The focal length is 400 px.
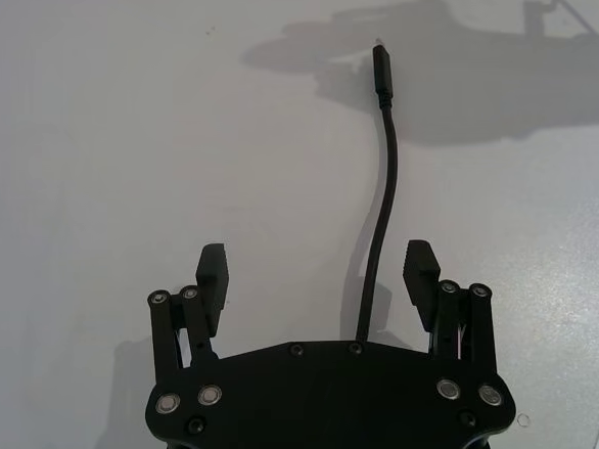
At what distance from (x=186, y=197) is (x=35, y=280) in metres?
0.095

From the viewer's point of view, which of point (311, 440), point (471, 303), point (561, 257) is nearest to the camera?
point (311, 440)

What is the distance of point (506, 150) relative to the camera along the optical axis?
0.758ft

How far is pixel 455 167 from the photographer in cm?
23.1

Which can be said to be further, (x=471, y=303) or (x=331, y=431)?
(x=471, y=303)

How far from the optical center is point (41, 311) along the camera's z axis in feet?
0.706

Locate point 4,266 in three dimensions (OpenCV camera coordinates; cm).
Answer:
(-16.8, 2.4, 22.8)

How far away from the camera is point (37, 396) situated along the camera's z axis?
7.61 inches

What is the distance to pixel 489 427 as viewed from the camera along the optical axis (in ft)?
0.325

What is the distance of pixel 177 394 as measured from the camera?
0.109 metres

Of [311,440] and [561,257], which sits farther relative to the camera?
[561,257]

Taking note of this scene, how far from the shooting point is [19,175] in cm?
25.8

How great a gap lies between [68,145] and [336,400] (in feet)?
0.804

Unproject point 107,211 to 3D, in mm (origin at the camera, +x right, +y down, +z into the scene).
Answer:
(-117, -8, 245)

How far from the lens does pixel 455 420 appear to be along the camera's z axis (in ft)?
0.328

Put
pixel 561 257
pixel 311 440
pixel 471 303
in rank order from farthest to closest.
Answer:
pixel 561 257
pixel 471 303
pixel 311 440

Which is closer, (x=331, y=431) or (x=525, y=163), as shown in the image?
(x=331, y=431)

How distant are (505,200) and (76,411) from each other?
0.245 m

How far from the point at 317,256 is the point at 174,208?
90 millimetres

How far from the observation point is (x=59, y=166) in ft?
0.850

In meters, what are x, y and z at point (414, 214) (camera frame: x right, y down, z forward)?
(0.064, -0.006, 0.223)

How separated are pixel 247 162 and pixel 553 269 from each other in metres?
0.177

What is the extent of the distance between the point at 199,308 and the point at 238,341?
2.46 inches
